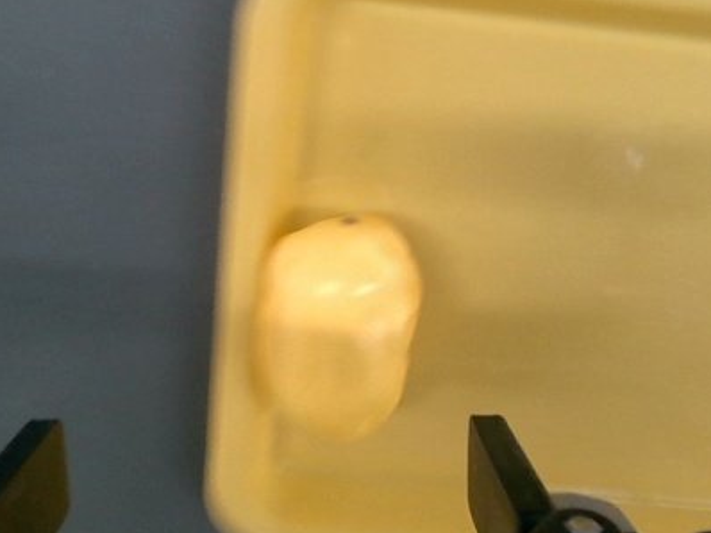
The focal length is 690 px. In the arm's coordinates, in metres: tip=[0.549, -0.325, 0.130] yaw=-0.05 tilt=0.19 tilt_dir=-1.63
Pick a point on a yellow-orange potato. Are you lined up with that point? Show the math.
Yellow-orange potato: pixel (338, 326)
Going straight down, the gripper lands at: (284, 302)
Offset right in the image: about 0.019 m
Offset up in the image: about -0.008 m
Image right, in the arm's axes = (cos(yaw), sin(yaw)) = (cos(-0.05), sin(-0.05)) = (0.999, -0.050)
Image up, in the arm's axes = (-sin(yaw), cos(yaw)) = (0.050, 0.999)
Move = offset right * image right + offset up * image up = 0.019 * (0.999, -0.050) + (-0.008) * (0.050, 0.999) = (0.019, -0.009) m
Goal = tip + move = (0.549, -0.325) + (0.019, -0.009) = (0.568, -0.334) m
Distance to move = sqrt(0.019^2 + (-0.009)^2) = 0.021 m
Lined up (within 0.02 m)? 0.021 >= 0.02, so no
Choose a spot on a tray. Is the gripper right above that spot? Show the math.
Tray: pixel (667, 299)
Going straight down, the gripper lands at: (284, 302)
Offset right in the image: about 0.165 m
Offset up in the image: about -0.024 m
Image right, in the arm's axes = (cos(yaw), sin(yaw)) = (cos(-0.05), sin(-0.05)) = (0.999, -0.050)
Image up, in the arm's axes = (-sin(yaw), cos(yaw)) = (0.050, 0.999)
Move = offset right * image right + offset up * image up = 0.165 * (0.999, -0.050) + (-0.024) * (0.050, 0.999) = (0.164, -0.032) m
Goal = tip + move = (0.549, -0.325) + (0.164, -0.032) = (0.713, -0.357) m
Distance to move = sqrt(0.164^2 + (-0.032)^2) = 0.167 m
Lined up (within 0.02 m)? 0.167 >= 0.02, so no
